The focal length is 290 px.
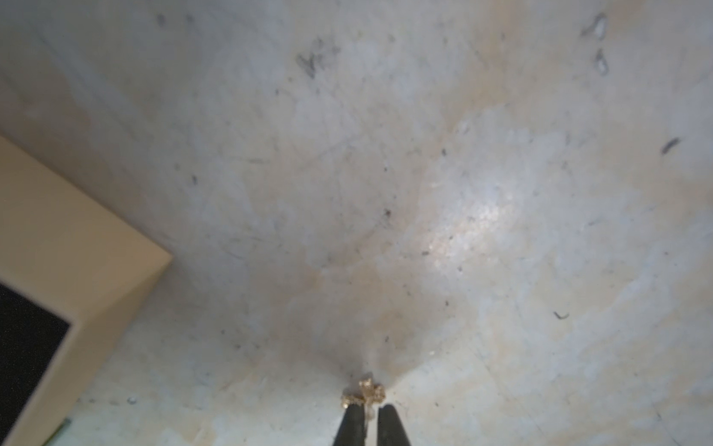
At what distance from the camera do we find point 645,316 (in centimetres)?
9.2

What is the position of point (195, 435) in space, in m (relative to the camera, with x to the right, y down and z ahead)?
(-0.059, 0.073, 0.100)

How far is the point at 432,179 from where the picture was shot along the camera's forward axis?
7.6 cm

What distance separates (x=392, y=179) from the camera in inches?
2.99

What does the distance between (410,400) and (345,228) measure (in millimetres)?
66

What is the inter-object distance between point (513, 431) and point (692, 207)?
0.09 meters

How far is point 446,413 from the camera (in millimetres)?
102

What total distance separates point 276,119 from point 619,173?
0.09 m

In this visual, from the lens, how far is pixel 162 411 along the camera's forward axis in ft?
0.32

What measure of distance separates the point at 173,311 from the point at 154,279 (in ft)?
0.04

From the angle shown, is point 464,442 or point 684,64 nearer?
point 684,64

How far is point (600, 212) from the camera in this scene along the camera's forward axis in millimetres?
81

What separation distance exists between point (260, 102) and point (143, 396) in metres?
0.10

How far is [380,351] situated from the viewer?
92 mm

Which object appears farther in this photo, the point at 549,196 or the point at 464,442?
the point at 464,442

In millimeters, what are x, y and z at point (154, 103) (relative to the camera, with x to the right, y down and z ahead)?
(-46, -25, 69)

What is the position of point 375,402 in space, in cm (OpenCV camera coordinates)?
(0.7, 5.8, 9.5)

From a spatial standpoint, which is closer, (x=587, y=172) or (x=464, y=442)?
(x=587, y=172)

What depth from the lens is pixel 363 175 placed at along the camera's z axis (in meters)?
0.08

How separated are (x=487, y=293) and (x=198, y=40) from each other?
9.6 centimetres

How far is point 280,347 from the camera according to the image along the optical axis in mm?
90
